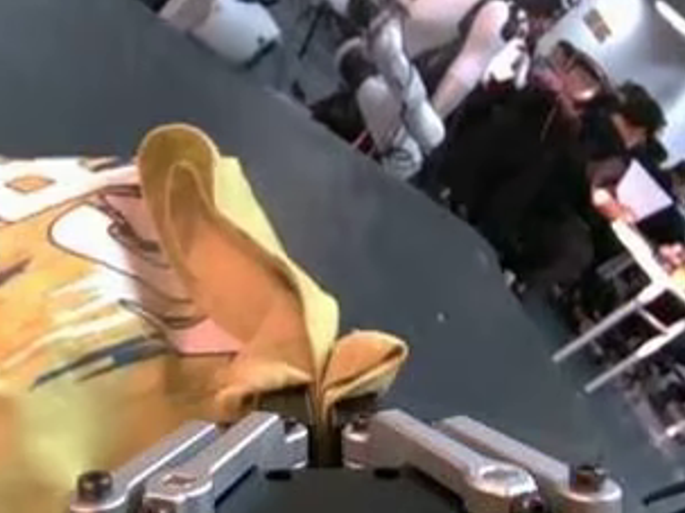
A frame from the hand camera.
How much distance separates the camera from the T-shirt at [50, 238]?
0.297 m.
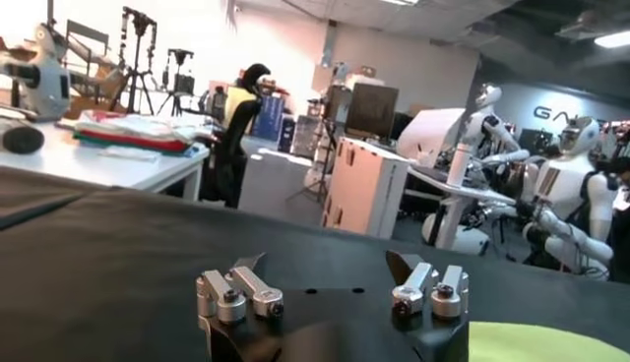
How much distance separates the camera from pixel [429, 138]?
2.552 m.
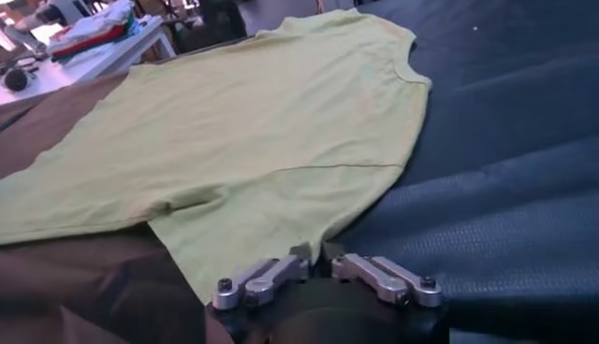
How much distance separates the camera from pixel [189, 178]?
0.348 m.
